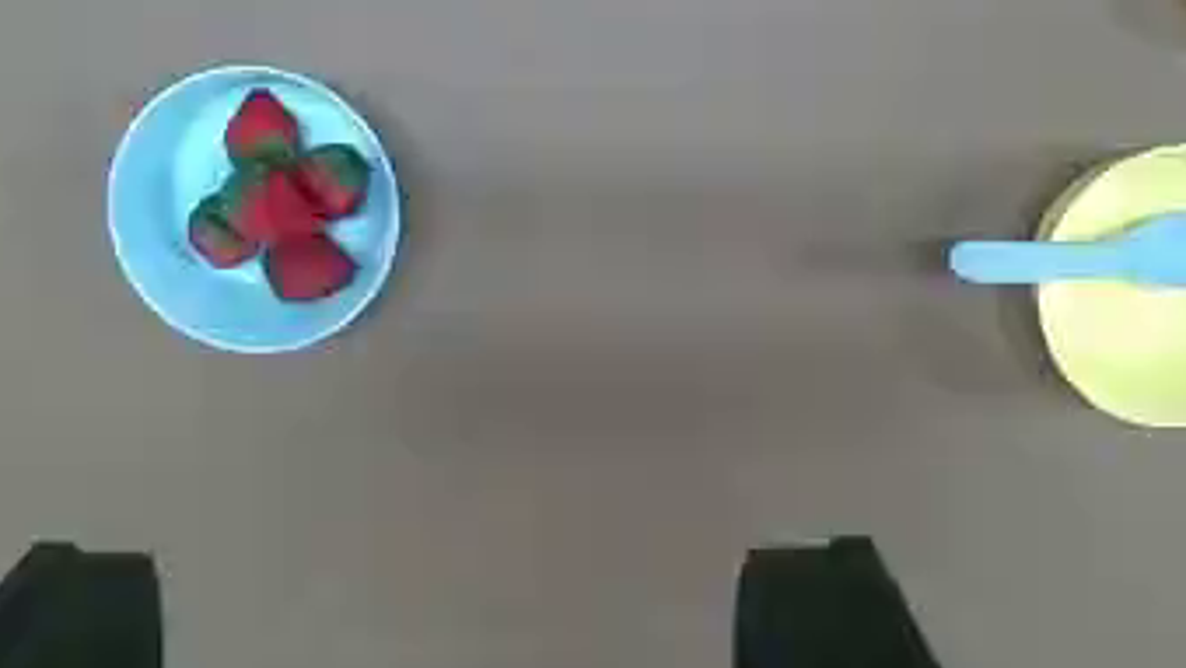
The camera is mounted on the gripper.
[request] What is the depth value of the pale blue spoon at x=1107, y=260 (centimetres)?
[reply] Roughly 55.0 centimetres.
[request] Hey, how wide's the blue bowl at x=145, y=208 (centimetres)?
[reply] It measures about 12.1 centimetres.
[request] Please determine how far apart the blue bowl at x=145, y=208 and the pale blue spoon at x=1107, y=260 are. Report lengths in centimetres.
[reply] Around 39.8 centimetres, point to point.
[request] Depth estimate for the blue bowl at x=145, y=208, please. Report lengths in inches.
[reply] Somewhere near 22.3 inches.
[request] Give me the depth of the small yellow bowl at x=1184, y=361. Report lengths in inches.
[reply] Roughly 22.7 inches from the viewpoint.
